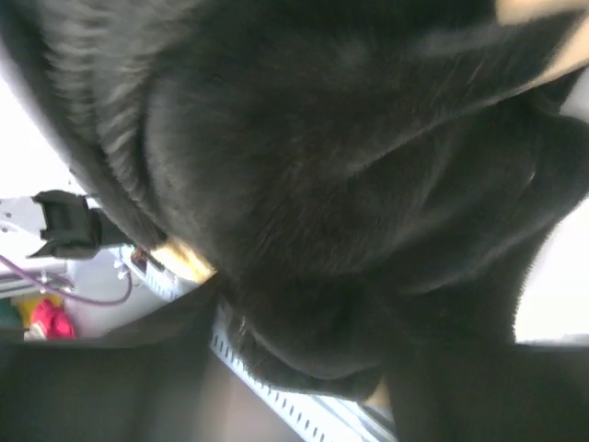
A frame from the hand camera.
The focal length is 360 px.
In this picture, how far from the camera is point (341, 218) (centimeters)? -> Roughly 11.8 cm from the viewpoint.
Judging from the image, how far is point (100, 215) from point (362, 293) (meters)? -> 0.495 m or so.
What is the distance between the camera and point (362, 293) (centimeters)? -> Roughly 11.0 cm from the viewpoint.
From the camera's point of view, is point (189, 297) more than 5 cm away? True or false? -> True
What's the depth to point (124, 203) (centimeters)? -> 12.1 cm or so.
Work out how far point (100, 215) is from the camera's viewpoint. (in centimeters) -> Its depth is about 50.4 cm.
